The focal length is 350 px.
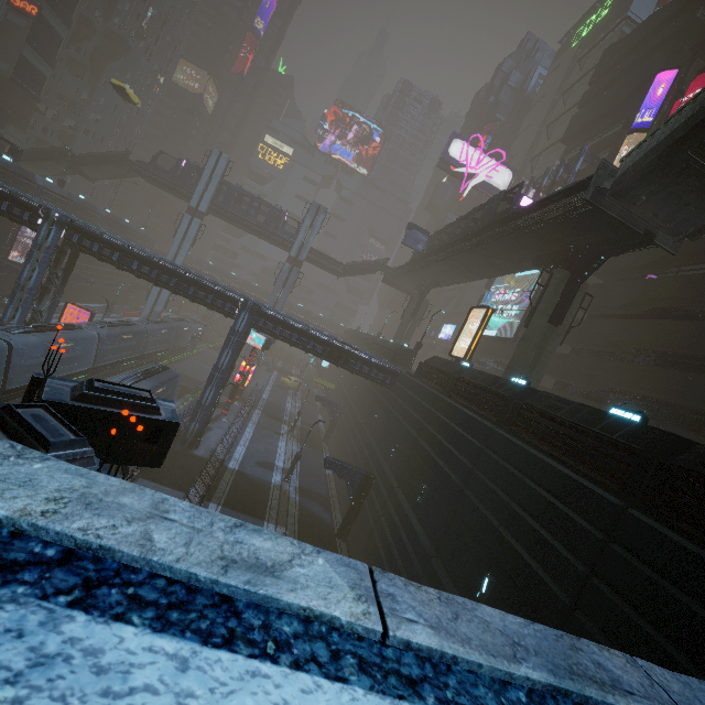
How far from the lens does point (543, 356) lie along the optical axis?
2019 cm

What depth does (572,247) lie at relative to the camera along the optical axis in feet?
68.0

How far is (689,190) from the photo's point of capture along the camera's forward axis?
14727mm

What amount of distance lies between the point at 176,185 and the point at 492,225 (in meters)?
42.1

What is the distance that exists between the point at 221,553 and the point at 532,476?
41.8 ft

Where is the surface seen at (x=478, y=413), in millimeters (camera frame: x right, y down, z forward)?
(5932, 2875, 16578)

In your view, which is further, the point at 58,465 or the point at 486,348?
the point at 486,348

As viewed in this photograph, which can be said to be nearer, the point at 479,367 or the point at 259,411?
the point at 479,367

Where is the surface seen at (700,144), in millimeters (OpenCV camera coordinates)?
(13195, -7883, 13383)

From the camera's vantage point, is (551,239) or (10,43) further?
(10,43)

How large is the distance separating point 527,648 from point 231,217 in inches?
2105

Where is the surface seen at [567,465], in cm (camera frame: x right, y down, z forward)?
(672, 352, 1099)

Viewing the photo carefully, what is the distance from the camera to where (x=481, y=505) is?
526 inches

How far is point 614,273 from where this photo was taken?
2709cm

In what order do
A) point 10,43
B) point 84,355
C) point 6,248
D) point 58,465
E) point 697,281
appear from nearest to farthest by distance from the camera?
point 58,465, point 697,281, point 84,355, point 6,248, point 10,43

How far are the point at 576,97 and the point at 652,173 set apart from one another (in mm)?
55589

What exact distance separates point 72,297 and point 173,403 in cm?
5550

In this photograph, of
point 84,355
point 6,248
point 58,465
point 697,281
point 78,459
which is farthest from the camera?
point 6,248

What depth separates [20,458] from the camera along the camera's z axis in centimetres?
102

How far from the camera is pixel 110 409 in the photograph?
7445 millimetres

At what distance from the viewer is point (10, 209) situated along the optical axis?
2308cm

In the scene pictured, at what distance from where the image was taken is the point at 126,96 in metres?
39.8

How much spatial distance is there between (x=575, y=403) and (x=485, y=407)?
14.8 feet
